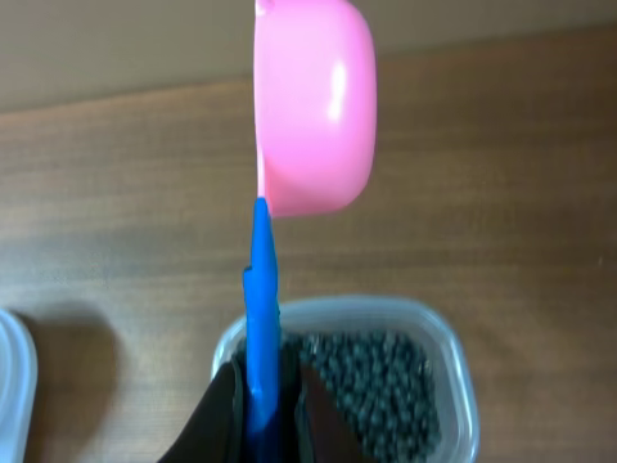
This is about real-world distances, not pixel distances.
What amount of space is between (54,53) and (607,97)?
0.566 meters

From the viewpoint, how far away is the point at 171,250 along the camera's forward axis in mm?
388

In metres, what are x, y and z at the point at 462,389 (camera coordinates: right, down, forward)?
(0.091, 0.094, 0.257)

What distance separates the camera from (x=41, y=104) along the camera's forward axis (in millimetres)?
482

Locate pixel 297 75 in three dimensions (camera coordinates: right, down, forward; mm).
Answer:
(-3, -44, 117)

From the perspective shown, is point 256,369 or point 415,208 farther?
point 415,208

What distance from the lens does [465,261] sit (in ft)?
1.201

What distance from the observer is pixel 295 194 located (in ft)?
0.418

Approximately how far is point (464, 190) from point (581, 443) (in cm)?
21.0

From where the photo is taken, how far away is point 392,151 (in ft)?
1.373

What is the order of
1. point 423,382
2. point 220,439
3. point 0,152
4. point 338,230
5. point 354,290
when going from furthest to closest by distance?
1. point 0,152
2. point 338,230
3. point 354,290
4. point 423,382
5. point 220,439

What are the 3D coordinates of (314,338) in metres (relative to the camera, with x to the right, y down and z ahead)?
(0.003, 0.078, 0.304)

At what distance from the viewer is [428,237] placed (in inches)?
14.85

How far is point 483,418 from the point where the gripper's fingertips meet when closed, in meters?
0.278

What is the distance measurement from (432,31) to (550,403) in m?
0.368

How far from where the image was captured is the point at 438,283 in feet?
1.178

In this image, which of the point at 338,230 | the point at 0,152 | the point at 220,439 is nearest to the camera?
the point at 220,439

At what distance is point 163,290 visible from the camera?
37.2cm

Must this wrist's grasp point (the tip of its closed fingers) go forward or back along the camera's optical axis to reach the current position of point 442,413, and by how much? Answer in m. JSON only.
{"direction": "forward", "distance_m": 0.191}

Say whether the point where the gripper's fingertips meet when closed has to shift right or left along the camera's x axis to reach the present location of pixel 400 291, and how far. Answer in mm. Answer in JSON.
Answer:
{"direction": "right", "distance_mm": 85}

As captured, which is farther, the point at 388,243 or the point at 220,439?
the point at 388,243

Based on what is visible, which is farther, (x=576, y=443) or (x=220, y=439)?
(x=576, y=443)

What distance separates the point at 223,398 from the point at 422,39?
0.477 m

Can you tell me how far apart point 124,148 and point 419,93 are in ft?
1.062

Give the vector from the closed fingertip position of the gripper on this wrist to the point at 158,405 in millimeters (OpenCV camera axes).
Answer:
(-114, 108, 235)

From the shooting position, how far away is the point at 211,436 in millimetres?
61

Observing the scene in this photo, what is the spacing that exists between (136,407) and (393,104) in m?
0.376
